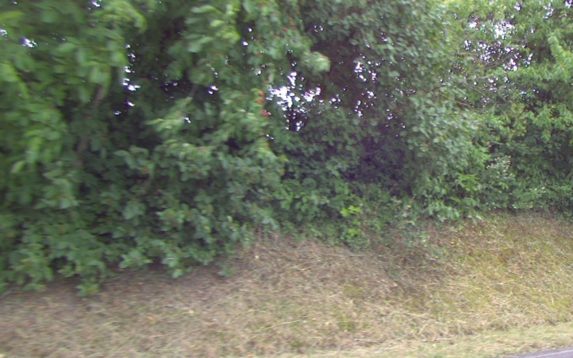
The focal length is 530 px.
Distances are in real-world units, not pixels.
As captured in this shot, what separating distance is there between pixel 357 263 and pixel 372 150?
2.66 metres

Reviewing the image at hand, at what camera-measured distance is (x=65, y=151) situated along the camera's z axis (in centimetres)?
655

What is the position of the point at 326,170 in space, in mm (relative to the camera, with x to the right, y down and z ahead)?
(609, -111, 7951)

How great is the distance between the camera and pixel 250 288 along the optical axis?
670 centimetres

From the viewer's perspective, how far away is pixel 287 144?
25.1 ft

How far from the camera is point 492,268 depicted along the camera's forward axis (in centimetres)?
855

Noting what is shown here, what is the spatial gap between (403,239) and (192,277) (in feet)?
11.9

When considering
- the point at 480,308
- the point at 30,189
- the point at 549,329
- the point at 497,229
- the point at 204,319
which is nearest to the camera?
the point at 30,189

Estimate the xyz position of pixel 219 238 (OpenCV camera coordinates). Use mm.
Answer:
(-812, 708, 6690)

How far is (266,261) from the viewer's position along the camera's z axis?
7158mm

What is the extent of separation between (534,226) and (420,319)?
15.0 feet

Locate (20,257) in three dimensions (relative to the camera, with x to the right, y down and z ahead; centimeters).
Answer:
(-262, 77, 568)

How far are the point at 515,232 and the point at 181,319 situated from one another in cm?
663

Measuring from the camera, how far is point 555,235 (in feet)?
32.7

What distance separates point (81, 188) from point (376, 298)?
3.93 m

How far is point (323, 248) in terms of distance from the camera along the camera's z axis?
7746mm

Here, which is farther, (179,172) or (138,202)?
(179,172)

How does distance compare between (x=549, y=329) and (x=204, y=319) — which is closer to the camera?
(x=204, y=319)

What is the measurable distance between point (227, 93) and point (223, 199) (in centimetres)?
139

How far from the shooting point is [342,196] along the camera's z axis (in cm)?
785

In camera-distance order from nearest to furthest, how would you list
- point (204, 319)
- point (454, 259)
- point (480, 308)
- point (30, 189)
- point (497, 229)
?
1. point (30, 189)
2. point (204, 319)
3. point (480, 308)
4. point (454, 259)
5. point (497, 229)

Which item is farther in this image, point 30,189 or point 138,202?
point 138,202

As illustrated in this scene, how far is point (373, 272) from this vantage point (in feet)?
25.0
